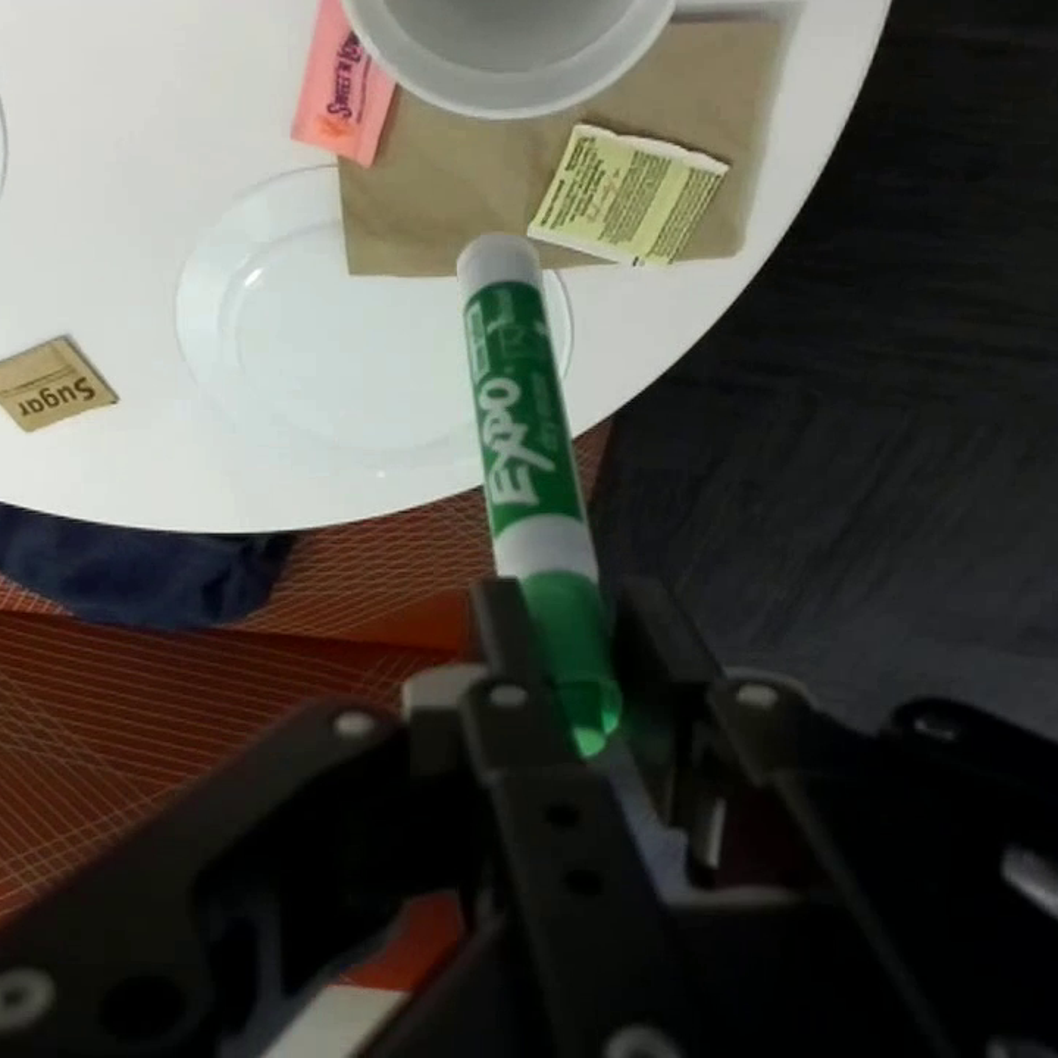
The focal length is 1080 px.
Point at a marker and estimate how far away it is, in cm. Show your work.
Pixel: (520, 412)
Edge pixels: (486, 507), (579, 489)
Apparent size = √((579 − 486)² + (507 − 489)²) = 95 px
Actual size ≈ 1.6 cm
Distance from the camera = focal length × actual size / apparent size = 1080 × 1.6 / 95 = 18.2 cm
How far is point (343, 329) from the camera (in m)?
0.505
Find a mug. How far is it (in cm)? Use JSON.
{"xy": [517, 90], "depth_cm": 30.3}
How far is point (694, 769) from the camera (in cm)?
12.9
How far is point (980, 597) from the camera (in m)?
1.829
